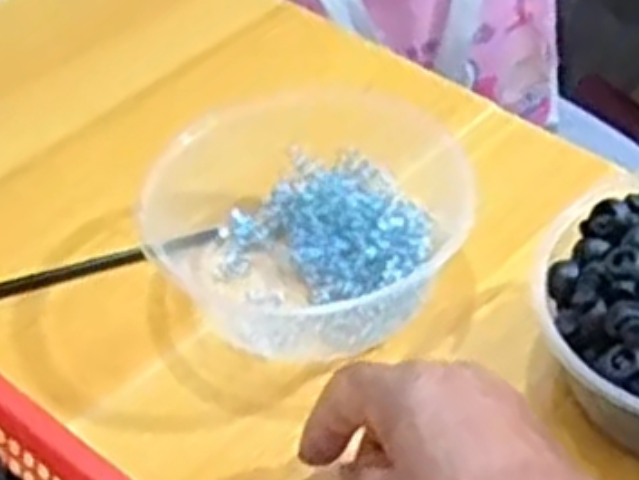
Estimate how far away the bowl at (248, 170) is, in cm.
57.9
